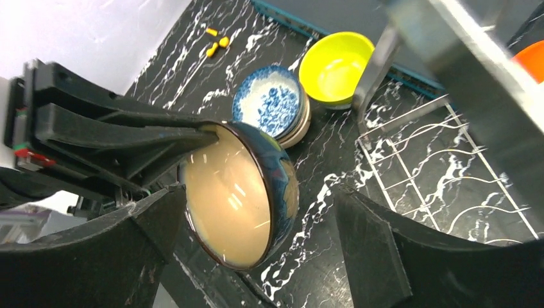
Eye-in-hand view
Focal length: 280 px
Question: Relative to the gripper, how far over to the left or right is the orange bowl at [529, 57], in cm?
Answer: Right 27.2 centimeters.

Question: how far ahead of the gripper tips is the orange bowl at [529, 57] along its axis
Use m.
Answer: About 0.172 meters.

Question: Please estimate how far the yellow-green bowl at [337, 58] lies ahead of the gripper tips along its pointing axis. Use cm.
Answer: About 31.9 centimeters.

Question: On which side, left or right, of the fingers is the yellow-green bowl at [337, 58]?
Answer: Right.

